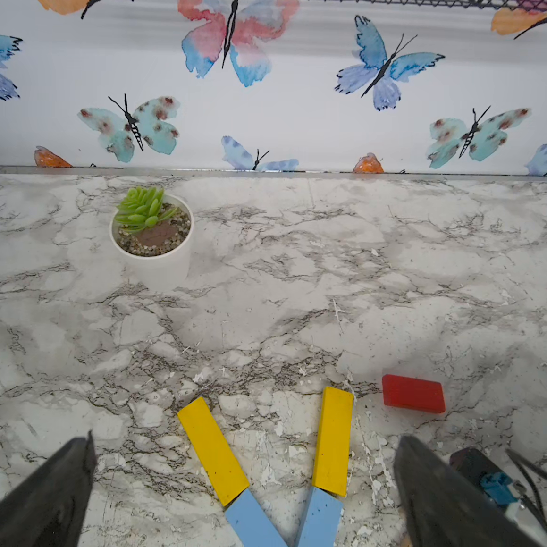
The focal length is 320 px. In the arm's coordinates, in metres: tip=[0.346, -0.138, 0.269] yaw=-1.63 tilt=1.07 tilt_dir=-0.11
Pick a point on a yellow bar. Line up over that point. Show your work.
Yellow bar: at (228, 479)
Spot straight below the gripper: (214, 485)
Offset right in the image ≈ 0.013 m
Offset up in the image ≈ 0.005 m
Image right, in the arm's axes = (cos(yaw), sin(yaw)) = (cos(-1.63), sin(-1.63)) = (-0.059, -0.998)
Image up, in the arm's axes = (-sin(yaw), cos(yaw)) = (0.998, -0.059)
Move = offset right × image right + offset up × image up = 0.013 × (-0.059, -0.998) + 0.005 × (0.998, -0.059) = (0.004, -0.013) m
Target = tip + move = (0.346, -0.138) + (0.004, -0.013) = (0.350, -0.151) m
Length of the move = √(0.004² + (-0.013)²) = 0.014 m
Lined up before the move (within 0.02 m)? 0.014 < 0.02, so yes
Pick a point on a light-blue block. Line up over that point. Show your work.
Light-blue block: at (319, 524)
Spot straight below the gripper: (214, 485)
Offset right in the image ≈ 0.095 m
Offset up in the image ≈ -0.027 m
Image right, in the arm's axes = (cos(yaw), sin(yaw)) = (cos(-1.63), sin(-1.63)) = (-0.059, -0.998)
Image up, in the arm's axes = (-sin(yaw), cos(yaw)) = (0.998, -0.059)
Move = offset right × image right + offset up × image up = 0.095 × (-0.059, -0.998) + (-0.027) × (0.998, -0.059) = (-0.033, -0.093) m
Target = tip + move = (0.346, -0.138) + (-0.033, -0.093) = (0.313, -0.231) m
Length of the move = √((-0.033)² + (-0.093)²) = 0.099 m
Lined up before the move (within 0.02 m)? 0.099 ≥ 0.02, so no
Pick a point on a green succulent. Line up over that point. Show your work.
Green succulent: at (140, 213)
Spot straight below the gripper: (214, 485)
Offset right in the image ≈ -0.089 m
Offset up in the image ≈ 0.220 m
Image right, in the arm's axes = (cos(yaw), sin(yaw)) = (cos(-1.63), sin(-1.63)) = (-0.059, -0.998)
Image up, in the arm's axes = (-sin(yaw), cos(yaw)) = (0.998, -0.059)
Move = offset right × image right + offset up × image up = -0.089 × (-0.059, -0.998) + 0.220 × (0.998, -0.059) = (0.225, 0.076) m
Target = tip + move = (0.346, -0.138) + (0.225, 0.076) = (0.571, -0.062) m
Length of the move = √(0.225² + 0.076²) = 0.237 m
Lined up before the move (within 0.02 m)? 0.237 ≥ 0.02, so no
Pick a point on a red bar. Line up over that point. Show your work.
Red bar: at (408, 392)
Spot straight below the gripper: (214, 485)
Offset right in the image ≈ 0.208 m
Offset up in the image ≈ 0.080 m
Image right, in the arm's axes = (cos(yaw), sin(yaw)) = (cos(-1.63), sin(-1.63)) = (-0.059, -0.998)
Image up, in the arm's axes = (-sin(yaw), cos(yaw)) = (0.998, -0.059)
Move = offset right × image right + offset up × image up = 0.208 × (-0.059, -0.998) + 0.080 × (0.998, -0.059) = (0.068, -0.212) m
Target = tip + move = (0.346, -0.138) + (0.068, -0.212) = (0.414, -0.350) m
Length of the move = √(0.068² + (-0.212)²) = 0.223 m
Lined up before the move (within 0.02 m)? 0.223 ≥ 0.02, so no
